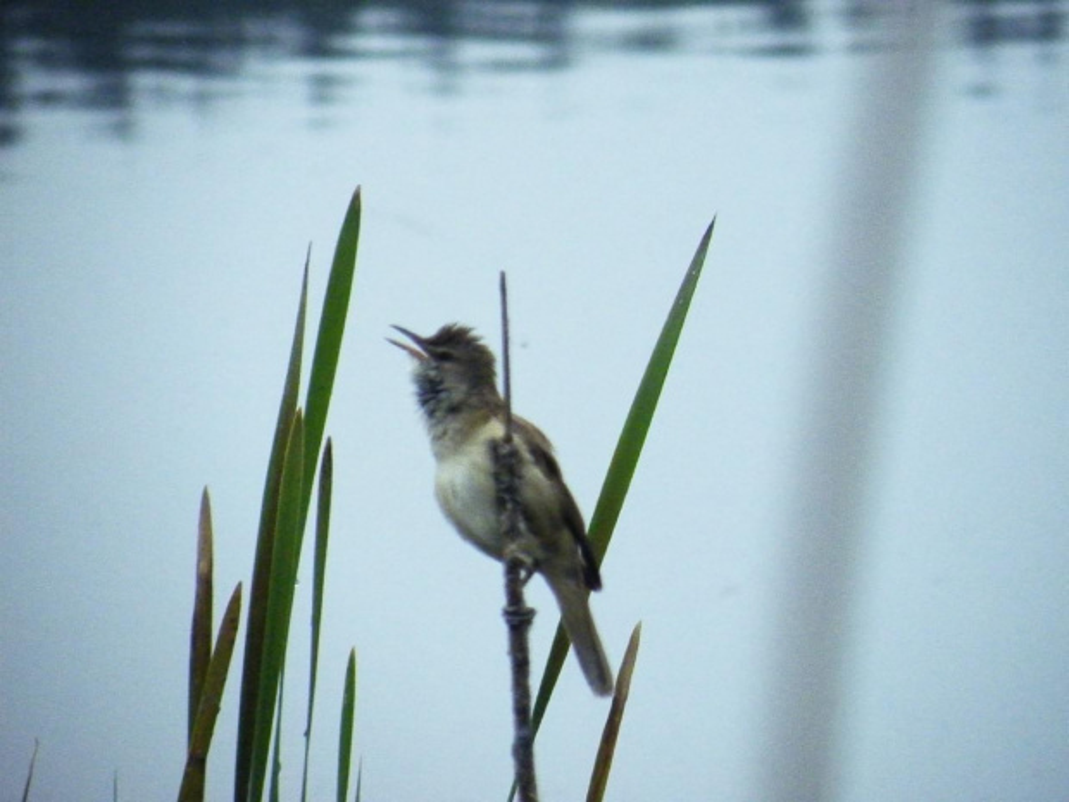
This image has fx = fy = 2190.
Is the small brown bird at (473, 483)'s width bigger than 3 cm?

Yes.

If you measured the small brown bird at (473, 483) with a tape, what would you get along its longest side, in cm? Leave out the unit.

18.2

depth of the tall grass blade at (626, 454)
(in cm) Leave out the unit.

77.7

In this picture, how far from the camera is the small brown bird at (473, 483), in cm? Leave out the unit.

94.5

